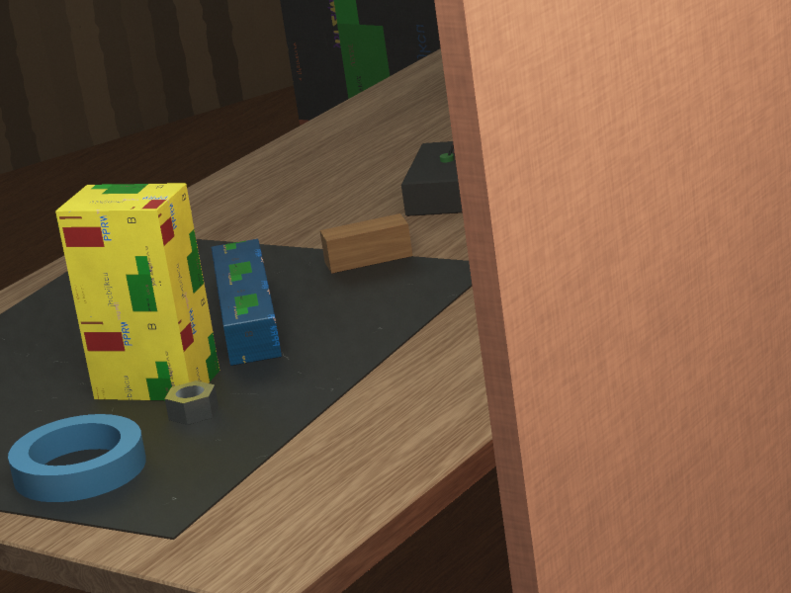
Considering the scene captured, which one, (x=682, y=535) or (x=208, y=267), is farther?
(x=208, y=267)

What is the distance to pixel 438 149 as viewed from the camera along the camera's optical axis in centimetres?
236.8

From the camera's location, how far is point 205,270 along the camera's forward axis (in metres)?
2.234

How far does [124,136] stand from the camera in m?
5.403

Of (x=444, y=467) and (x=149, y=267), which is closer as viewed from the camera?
(x=444, y=467)

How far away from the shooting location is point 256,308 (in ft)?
6.616

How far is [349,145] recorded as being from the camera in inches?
99.91

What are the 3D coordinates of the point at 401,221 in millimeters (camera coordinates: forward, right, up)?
(2186, 6, 72)

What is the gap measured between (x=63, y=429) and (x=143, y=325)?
0.118 meters

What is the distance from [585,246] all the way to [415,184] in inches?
34.02

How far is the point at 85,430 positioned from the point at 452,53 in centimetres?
69.0

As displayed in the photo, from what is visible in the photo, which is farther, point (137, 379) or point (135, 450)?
point (137, 379)

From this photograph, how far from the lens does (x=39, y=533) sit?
1.761 metres

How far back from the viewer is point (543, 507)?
4.676 ft

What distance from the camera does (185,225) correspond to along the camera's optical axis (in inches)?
76.01

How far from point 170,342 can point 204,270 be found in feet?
1.026

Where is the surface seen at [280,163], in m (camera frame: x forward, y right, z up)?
(2.513, -0.128, 0.148)
